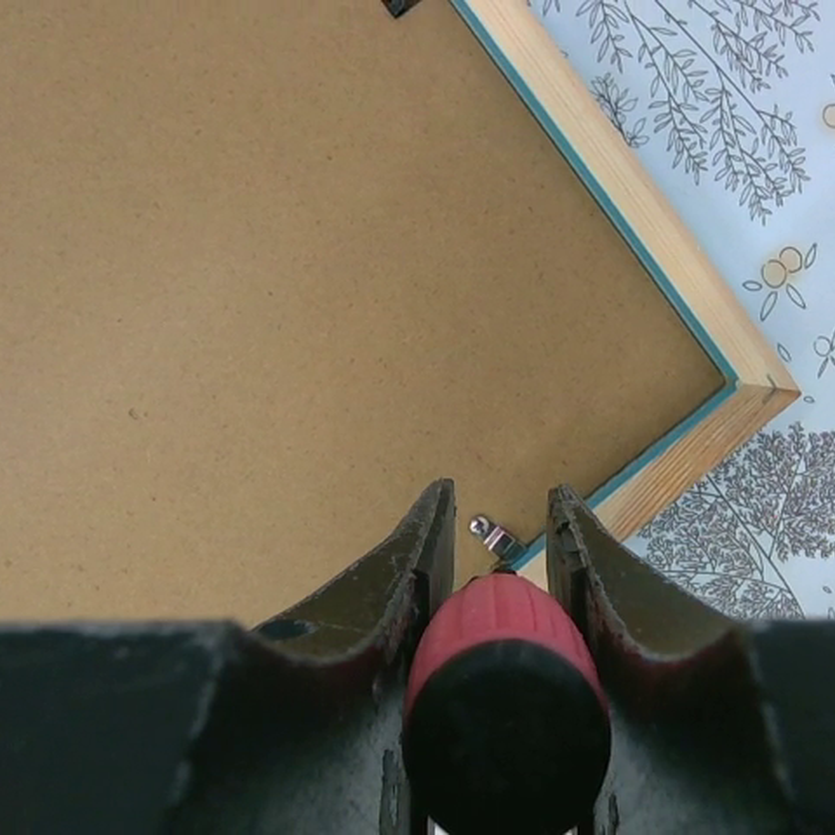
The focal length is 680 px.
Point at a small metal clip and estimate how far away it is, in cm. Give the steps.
Position in the image: (496, 538)
Edges: (474, 516), (517, 559)
Size in the image = √((517 - 474)² + (559 - 516)²) = 61 px
Physical size ≈ 2.0 cm
Depth = focal length × physical size / size in the image = 680 × 2.0 / 61 = 22.3 cm
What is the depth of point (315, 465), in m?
0.213
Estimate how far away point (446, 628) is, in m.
0.085
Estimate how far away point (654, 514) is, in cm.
21.6
